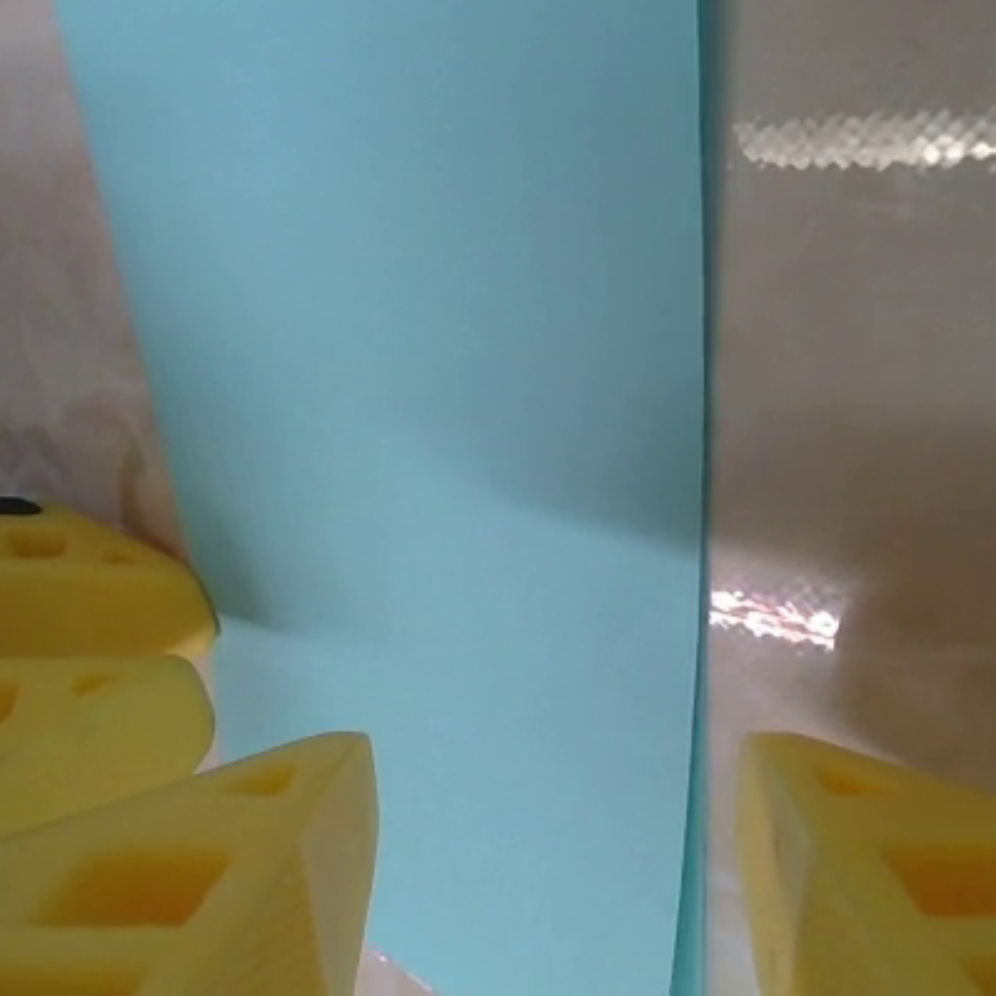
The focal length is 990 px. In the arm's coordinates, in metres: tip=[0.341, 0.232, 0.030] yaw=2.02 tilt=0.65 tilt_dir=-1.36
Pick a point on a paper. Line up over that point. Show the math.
Paper: pixel (405, 248)
Going straight down, the gripper lands at: (671, 675)
Offset right in the picture ≈ -0.036 m
Offset up in the picture ≈ 0.044 m
Picture right, in the arm's axes = (cos(yaw), sin(yaw)) = (cos(2.02), sin(2.02)) = (-0.434, 0.901)
Picture up, in the arm's axes = (-sin(yaw), cos(yaw)) = (-0.901, -0.434)
Move = offset right × picture right + offset up × picture up = -0.036 × (-0.434, 0.901) + 0.044 × (-0.901, -0.434) = (-0.024, -0.052) m
Target = tip + move = (0.341, 0.232) + (-0.024, -0.052) = (0.317, 0.180) m
Distance to move = √((-0.024)² + (-0.052)²) = 0.057 m
Lined up before the move (within 0.02 m)? 0.057 ≥ 0.02, so no
